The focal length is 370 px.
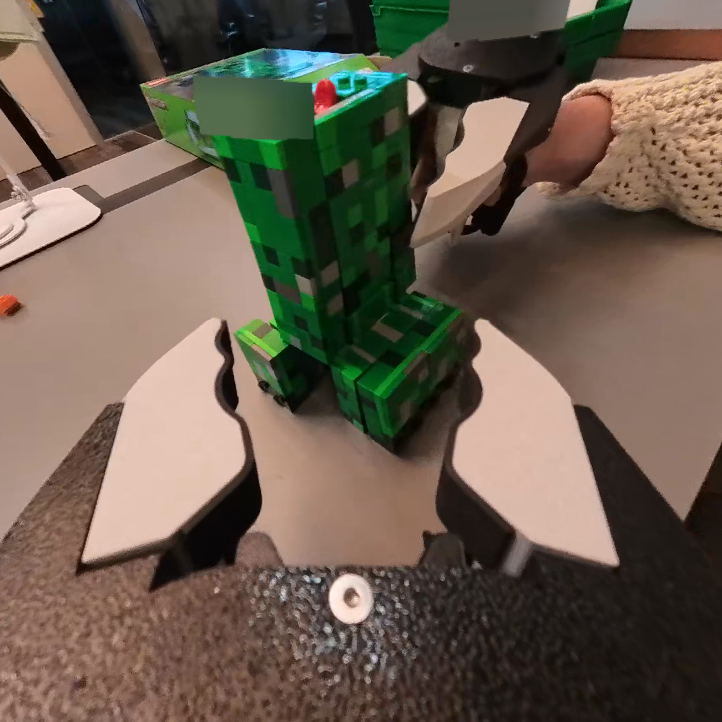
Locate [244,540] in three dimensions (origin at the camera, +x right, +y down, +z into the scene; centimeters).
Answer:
(-2.0, 3.0, 6.3)

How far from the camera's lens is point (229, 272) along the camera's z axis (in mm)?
314

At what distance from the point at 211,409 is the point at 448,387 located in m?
0.154

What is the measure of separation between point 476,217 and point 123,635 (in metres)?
0.227

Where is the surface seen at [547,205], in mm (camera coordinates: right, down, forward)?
(163, -137, 322)

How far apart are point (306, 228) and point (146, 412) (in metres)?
0.077

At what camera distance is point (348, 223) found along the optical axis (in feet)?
0.454

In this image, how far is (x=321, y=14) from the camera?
2856mm

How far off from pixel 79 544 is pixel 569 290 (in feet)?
0.923

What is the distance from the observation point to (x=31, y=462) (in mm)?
213

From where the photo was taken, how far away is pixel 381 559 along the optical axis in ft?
0.538

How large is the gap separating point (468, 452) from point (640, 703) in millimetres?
40

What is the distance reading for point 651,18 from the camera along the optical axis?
54.4 centimetres

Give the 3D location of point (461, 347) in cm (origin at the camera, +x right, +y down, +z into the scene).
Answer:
(5.4, -0.8, 20.1)

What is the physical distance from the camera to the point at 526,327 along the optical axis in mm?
237

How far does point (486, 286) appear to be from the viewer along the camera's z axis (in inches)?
10.44

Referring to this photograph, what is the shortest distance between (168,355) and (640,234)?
13.22 inches

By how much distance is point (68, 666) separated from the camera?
1.84 inches
